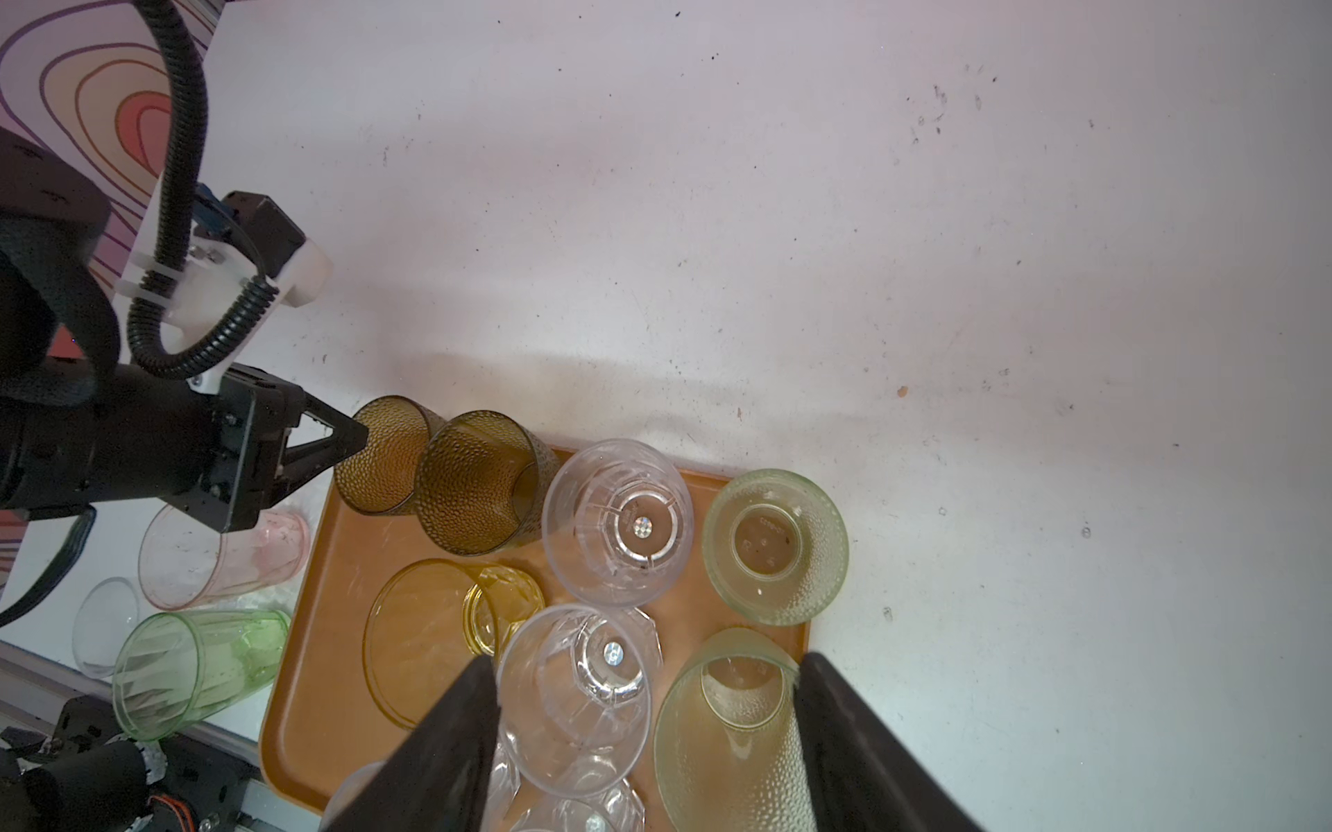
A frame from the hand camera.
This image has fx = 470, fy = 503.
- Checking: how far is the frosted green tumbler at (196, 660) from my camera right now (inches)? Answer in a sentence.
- The estimated depth of the frosted green tumbler at (196, 660) from the camera is 12.6 inches.
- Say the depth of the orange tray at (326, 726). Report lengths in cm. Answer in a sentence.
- The orange tray at (326, 726) sits 35.5 centimeters from the camera.
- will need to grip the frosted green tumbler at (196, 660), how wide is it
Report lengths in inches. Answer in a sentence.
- From the image, the width of the frosted green tumbler at (196, 660) is estimated at 2.7 inches.
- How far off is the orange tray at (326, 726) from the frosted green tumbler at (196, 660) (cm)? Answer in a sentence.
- The estimated distance from the orange tray at (326, 726) to the frosted green tumbler at (196, 660) is 9.9 centimeters.
